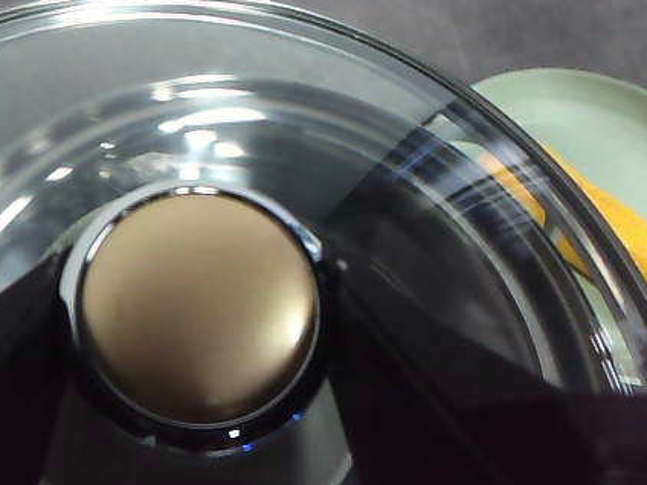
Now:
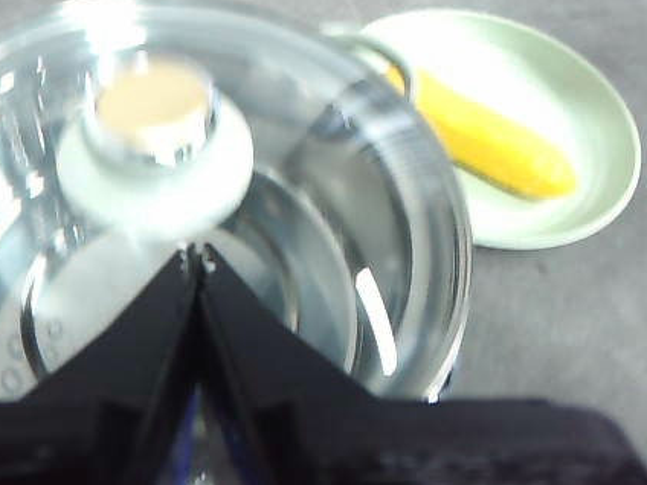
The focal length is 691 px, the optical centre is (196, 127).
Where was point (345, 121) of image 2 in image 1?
[475, 248]
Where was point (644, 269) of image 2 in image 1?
out of view
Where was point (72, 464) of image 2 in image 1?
on the gripper
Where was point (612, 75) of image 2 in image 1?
out of view
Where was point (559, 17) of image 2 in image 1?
out of view
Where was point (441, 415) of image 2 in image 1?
on the gripper
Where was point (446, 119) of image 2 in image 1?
hidden
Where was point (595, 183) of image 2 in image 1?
out of view
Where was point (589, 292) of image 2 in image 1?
out of view
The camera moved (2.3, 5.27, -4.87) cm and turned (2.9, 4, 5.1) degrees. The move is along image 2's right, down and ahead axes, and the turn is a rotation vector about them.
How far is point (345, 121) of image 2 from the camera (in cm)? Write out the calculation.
In image 1: (475, 248)
Lens distortion: small
Corrected for the turn = (475, 248) rotated by (-2.9, -4, -5.1) degrees = (434, 258)
Parallax in y = 258 − 121 = 137 px
Pixels from centre = 258 − 127 = 131 px
Depth = (focal length × move down − pixels from centre × move ahead) / parallax = (691 × 5.27 − 131 × (-4.87)) / 137 = (3641.57 − (-637.97)) / 137 = 4279.54 / 137 = 31.2 cm
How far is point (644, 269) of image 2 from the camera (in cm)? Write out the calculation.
In image 1: out of view, so can't triangulate
Depth ≈ 40.6 cm
